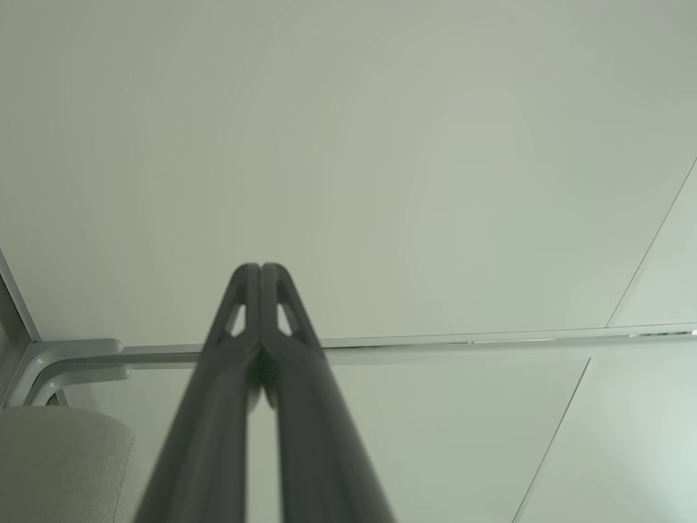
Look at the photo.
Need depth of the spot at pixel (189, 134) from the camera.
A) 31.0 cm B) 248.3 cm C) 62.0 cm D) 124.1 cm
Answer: C) 62.0 cm
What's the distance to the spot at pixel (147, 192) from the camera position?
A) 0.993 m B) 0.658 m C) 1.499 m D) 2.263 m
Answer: B) 0.658 m
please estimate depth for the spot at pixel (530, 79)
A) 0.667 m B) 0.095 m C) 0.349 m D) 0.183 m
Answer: A) 0.667 m
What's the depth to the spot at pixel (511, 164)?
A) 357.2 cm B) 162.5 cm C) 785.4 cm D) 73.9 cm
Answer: D) 73.9 cm
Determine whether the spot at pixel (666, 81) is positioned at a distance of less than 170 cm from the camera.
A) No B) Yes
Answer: B) Yes
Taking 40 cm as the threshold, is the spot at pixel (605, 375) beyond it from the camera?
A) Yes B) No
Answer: A) Yes
